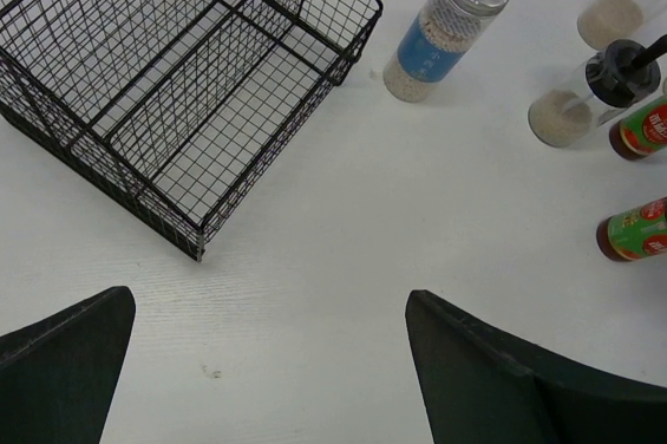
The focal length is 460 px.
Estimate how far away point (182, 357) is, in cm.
40.1
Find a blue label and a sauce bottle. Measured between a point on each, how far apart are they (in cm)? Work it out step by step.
Blue label: at (424, 60), depth ≈ 44.0 cm
Sauce bottle: at (636, 234), depth ≈ 46.0 cm
Difference across the image ≈ 27.7 cm
Depth difference = 46.0 − 44.0 = 2.0 cm
Total distance = √(difference across the image² + depth difference²) = √(27.7² + 2.0²) = 27.8 cm
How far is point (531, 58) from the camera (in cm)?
55.1
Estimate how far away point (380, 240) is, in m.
0.459
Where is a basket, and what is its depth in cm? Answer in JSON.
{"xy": [203, 98], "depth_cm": 46.1}
